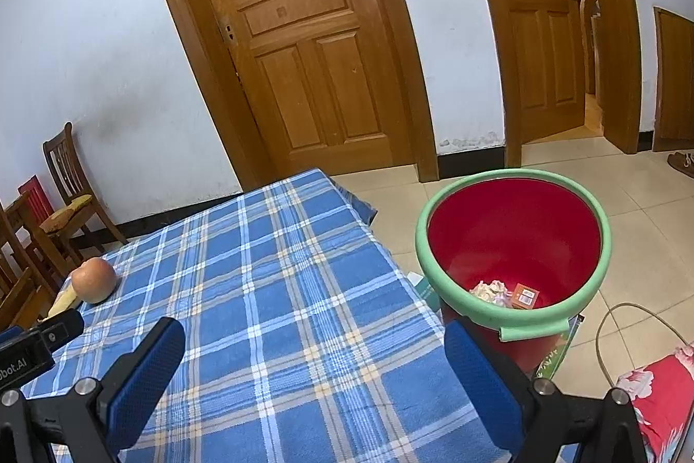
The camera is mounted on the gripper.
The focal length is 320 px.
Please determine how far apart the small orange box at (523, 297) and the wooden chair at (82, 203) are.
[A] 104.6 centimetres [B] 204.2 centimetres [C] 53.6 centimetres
B
